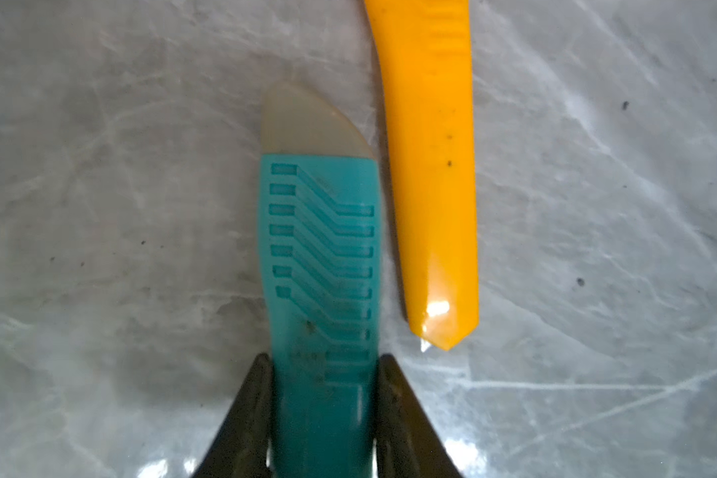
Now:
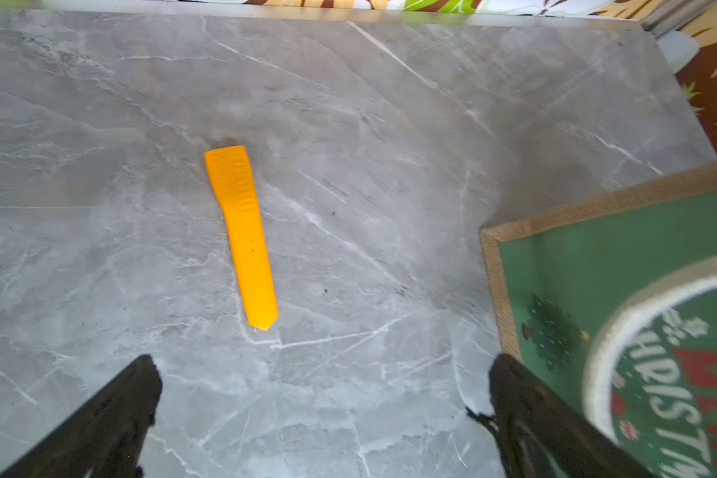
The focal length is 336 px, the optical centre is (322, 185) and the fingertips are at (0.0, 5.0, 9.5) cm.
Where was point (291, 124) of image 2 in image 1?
out of view
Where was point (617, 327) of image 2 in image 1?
out of view
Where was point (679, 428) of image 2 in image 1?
out of view
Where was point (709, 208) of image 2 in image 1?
out of view
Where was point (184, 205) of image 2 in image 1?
[285, 21]
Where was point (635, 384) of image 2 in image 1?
out of view
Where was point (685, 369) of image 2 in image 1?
out of view
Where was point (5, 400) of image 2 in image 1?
out of view
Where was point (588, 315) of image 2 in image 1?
out of view
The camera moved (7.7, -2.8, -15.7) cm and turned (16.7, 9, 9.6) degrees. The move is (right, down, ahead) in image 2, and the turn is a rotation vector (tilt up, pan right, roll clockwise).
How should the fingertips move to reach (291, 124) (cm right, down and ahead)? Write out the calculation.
In image 1: out of view, so can't triangulate
Depth: about 32.0 cm
Right of the camera: about -2.9 cm
Down from the camera: about -5.5 cm
From the fingertips = (right, down, depth) - fingertips = (-2.9, -5.5, 32.0) - (0.0, 5.0, 9.5) = (-2.9, -10.5, 22.5) cm
Would the fingertips close on that exact spot? no
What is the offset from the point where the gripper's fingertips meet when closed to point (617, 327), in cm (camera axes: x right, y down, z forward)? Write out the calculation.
In image 1: out of view, so can't triangulate
Depth: about 17.9 cm
Right of the camera: about 15.8 cm
Down from the camera: about 7.1 cm
From the fingertips = (right, down, depth) - fingertips = (15.8, 7.1, 17.9) - (0.0, 5.0, 9.5) = (15.8, 2.1, 8.4) cm
Would the fingertips close on that exact spot? no
